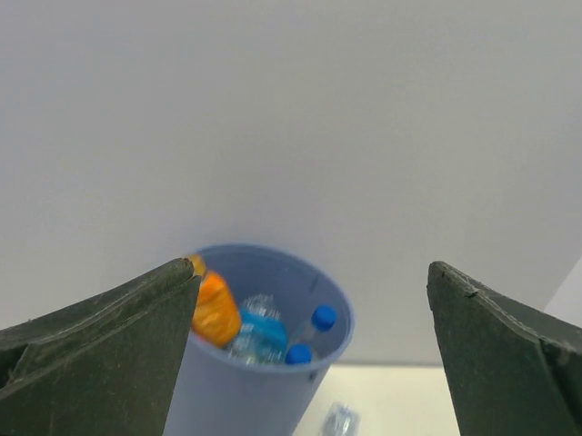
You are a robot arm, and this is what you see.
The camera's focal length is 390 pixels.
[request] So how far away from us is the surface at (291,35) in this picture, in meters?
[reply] 0.487 meters
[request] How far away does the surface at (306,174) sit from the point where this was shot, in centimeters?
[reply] 58.8 centimeters
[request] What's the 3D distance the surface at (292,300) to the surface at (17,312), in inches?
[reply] 16.2 inches
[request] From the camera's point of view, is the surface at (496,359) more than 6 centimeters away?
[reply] yes
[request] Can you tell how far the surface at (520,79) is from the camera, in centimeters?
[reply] 56.7 centimeters
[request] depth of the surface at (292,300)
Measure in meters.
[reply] 0.604 meters
